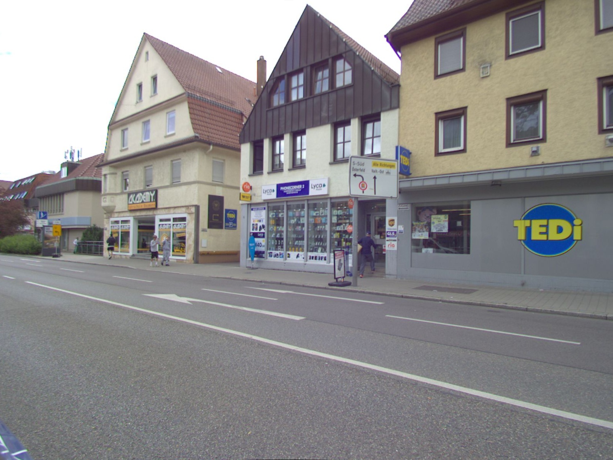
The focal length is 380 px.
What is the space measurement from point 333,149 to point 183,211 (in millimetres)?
11021

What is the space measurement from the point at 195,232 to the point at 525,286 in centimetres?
1675

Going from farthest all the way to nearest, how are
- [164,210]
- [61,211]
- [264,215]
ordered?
1. [61,211]
2. [164,210]
3. [264,215]

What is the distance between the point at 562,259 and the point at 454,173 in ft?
13.0

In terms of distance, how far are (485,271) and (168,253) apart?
16.2 metres

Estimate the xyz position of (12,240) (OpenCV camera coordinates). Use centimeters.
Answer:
(-3065, 112, 3854)

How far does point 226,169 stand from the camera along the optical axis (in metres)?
23.9

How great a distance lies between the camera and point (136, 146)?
27.0 meters

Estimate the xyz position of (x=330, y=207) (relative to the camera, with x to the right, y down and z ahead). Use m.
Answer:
(1.21, -1.15, 19.86)

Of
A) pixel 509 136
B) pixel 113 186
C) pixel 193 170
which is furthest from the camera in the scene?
pixel 113 186

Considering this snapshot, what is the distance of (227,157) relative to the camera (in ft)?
78.3

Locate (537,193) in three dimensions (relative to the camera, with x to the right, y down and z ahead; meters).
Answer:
(6.75, -1.05, 11.46)

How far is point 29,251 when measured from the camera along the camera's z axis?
106 feet

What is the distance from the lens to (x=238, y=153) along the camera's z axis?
2407cm

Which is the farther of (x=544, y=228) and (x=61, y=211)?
(x=61, y=211)

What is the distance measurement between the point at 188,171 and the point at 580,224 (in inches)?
753

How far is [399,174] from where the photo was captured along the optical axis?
12.5 meters

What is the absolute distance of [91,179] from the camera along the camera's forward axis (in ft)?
137

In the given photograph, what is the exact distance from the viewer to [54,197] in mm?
46931

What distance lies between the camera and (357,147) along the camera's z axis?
15.4 meters

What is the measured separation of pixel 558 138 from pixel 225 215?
694 inches

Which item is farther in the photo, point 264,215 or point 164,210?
point 164,210
